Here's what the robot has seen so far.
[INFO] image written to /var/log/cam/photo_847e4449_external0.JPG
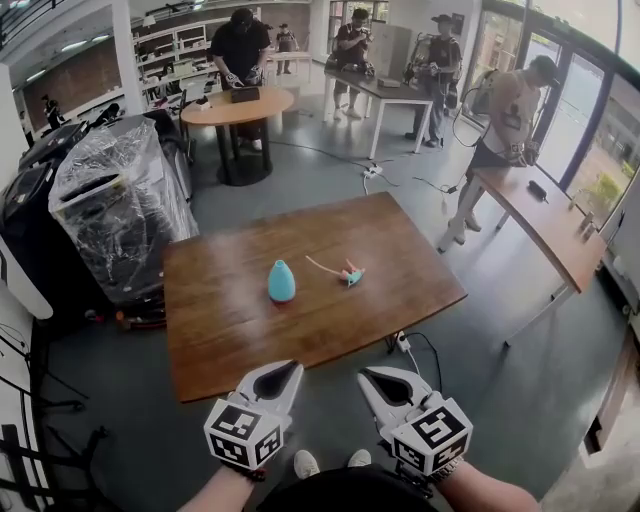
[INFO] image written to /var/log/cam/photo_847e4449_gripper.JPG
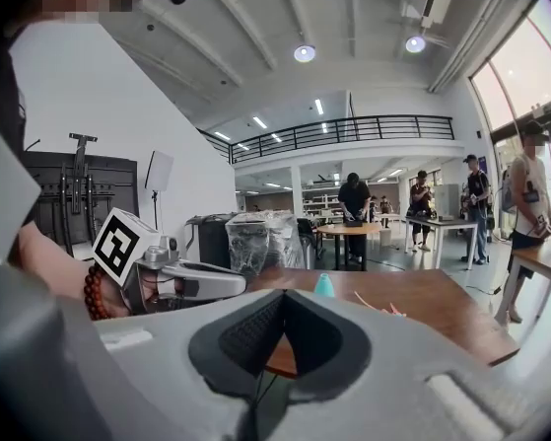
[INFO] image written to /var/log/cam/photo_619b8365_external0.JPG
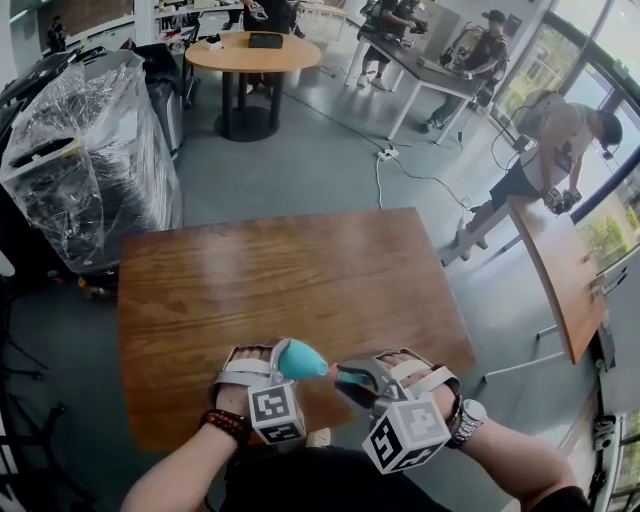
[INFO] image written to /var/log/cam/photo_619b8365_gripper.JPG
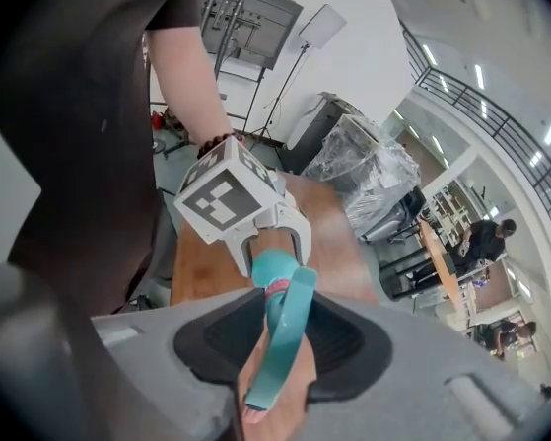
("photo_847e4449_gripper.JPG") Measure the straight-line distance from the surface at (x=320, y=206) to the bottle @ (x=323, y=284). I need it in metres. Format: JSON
{"answer_m": 4.13}
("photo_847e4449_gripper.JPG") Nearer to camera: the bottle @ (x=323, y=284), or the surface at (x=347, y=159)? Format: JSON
{"answer": "bottle @ (x=323, y=284)"}
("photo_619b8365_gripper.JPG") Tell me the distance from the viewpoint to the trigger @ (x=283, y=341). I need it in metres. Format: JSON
{"answer_m": 0.07}
